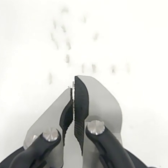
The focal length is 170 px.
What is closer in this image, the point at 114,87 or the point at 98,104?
the point at 98,104

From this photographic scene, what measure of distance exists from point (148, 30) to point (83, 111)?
98 mm

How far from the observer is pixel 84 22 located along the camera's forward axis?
0.515ft

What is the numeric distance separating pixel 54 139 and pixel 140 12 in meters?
0.136

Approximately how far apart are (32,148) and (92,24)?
0.119 meters

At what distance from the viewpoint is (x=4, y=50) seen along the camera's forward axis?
15.3 centimetres

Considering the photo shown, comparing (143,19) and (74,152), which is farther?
(143,19)

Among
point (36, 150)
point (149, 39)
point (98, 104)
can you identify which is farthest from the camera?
point (149, 39)

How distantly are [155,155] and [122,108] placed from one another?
0.044 metres

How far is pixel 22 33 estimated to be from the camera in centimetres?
15.5

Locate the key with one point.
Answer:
[71,90]

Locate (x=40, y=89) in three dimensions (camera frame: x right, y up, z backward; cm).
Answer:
(-3.6, -0.5, -14.5)

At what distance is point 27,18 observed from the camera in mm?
158

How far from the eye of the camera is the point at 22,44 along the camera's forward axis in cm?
15.3

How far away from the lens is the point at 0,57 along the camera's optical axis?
0.152m

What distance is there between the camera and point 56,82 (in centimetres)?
14.6

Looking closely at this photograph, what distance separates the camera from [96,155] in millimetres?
81

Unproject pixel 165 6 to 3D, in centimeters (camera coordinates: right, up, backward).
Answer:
(7.3, 6.9, -16.2)
